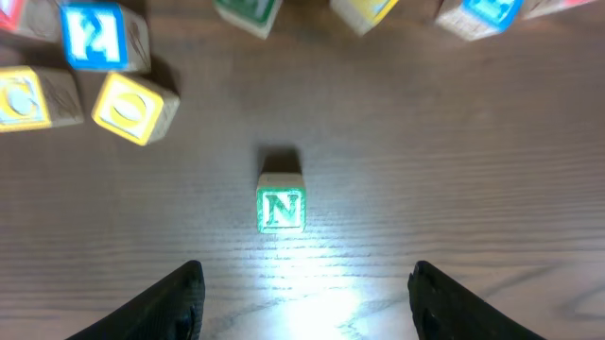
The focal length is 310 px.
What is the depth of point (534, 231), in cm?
24.1
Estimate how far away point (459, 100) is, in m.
0.210
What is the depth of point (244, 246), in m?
0.224
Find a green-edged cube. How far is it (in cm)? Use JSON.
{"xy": [280, 190], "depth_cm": 18.4}
